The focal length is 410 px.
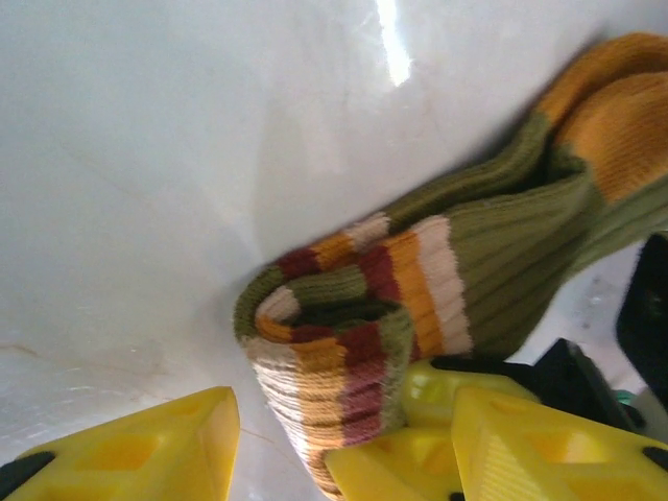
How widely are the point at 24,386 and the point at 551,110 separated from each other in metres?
0.136

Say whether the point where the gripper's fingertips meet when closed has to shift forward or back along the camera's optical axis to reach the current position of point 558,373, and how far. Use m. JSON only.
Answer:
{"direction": "forward", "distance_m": 0.051}

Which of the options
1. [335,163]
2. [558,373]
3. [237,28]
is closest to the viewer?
[237,28]

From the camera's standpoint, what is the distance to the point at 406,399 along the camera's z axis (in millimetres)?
124

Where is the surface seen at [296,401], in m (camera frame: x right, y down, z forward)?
(-0.008, 0.034, 0.092)

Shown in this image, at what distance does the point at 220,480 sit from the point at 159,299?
3.9 centimetres

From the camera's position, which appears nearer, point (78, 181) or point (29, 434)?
point (78, 181)

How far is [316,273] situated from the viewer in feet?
0.319

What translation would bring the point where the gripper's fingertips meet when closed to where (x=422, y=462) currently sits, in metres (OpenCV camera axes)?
(0.022, 0.022, 0.015)

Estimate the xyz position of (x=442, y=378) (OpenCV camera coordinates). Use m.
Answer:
(0.034, 0.041, 0.131)

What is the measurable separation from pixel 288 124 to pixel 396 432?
8.8 centimetres

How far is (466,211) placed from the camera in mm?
103

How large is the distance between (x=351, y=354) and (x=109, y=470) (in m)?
0.046

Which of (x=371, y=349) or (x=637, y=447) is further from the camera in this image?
(x=371, y=349)

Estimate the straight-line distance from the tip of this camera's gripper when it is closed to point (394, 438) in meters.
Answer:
0.030

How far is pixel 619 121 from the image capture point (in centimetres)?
10.7

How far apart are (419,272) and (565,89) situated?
0.060 metres

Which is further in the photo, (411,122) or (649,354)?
(649,354)

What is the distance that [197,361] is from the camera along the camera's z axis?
10.1cm

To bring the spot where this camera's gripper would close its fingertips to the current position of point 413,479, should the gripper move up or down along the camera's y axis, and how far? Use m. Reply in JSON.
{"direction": "down", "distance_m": 0.024}

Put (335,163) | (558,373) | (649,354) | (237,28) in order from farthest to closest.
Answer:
(558,373), (649,354), (335,163), (237,28)

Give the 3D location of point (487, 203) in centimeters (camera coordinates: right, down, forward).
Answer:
(3.9, -1.2, 10.4)

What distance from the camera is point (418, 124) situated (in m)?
0.091

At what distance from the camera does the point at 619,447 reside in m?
0.063

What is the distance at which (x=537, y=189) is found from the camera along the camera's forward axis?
0.109 meters

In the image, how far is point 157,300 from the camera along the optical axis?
84mm

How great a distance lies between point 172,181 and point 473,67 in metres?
0.067
